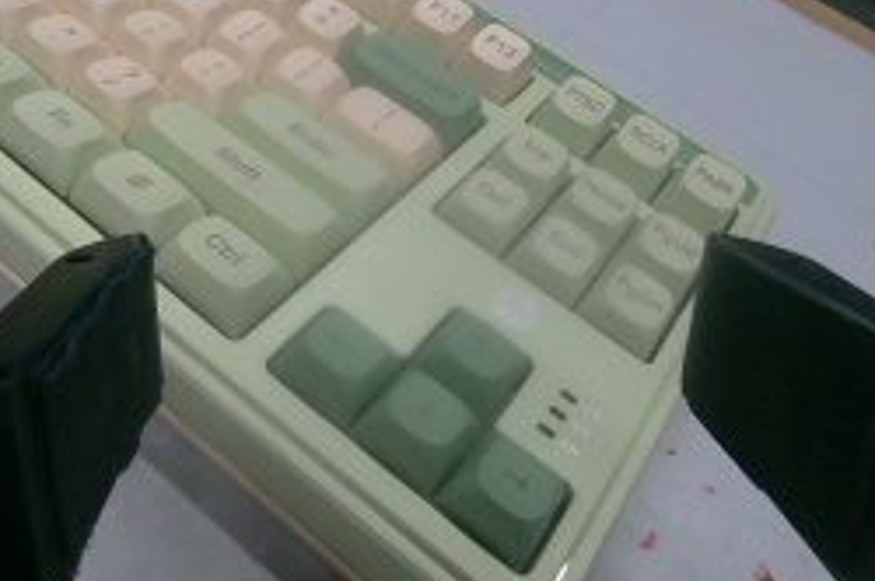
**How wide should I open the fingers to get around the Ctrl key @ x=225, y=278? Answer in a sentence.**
Side to side, the width of the Ctrl key @ x=225, y=278 is about 0.9 inches.

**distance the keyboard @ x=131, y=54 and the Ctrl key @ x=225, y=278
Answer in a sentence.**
The vector from the keyboard @ x=131, y=54 to the Ctrl key @ x=225, y=278 has a length of 2.8 inches.

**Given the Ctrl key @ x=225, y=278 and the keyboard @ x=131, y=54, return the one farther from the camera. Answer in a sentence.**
Comparing the Ctrl key @ x=225, y=278 with the keyboard @ x=131, y=54, the object at greater depth is the keyboard.

